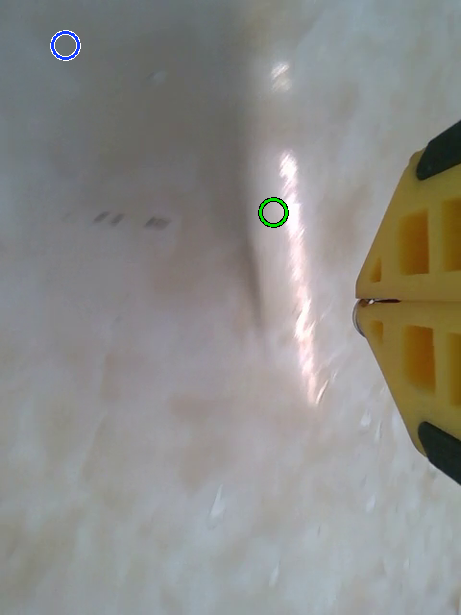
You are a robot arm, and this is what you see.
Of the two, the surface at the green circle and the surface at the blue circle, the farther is the surface at the green circle.
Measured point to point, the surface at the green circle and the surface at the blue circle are 73 mm apart.
